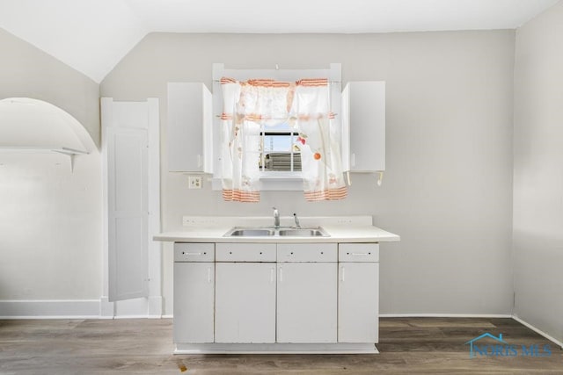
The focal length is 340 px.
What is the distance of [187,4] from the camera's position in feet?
8.58

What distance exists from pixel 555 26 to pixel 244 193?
2699 millimetres

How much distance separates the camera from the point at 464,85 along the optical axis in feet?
9.96

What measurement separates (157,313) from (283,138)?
192 centimetres

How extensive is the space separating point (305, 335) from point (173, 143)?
67.0 inches

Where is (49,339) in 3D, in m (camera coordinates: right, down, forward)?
(-1.77, 1.16, 2.62)

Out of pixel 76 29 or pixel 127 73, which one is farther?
pixel 127 73

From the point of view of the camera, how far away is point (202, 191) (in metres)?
3.07

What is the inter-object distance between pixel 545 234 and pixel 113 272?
3.54 m

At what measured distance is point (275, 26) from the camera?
2.94 m

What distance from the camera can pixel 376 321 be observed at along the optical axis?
237 centimetres

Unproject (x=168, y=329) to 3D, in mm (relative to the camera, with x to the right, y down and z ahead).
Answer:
(-925, 1167, 2816)

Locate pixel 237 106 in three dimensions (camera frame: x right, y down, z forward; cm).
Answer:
(-35, -65, 276)

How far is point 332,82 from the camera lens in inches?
119

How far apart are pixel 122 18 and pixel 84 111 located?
806 mm

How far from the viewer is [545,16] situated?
270cm

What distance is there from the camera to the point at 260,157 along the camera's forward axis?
302 centimetres

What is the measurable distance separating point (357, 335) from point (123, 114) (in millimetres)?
2629

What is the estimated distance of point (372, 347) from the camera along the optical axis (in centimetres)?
245
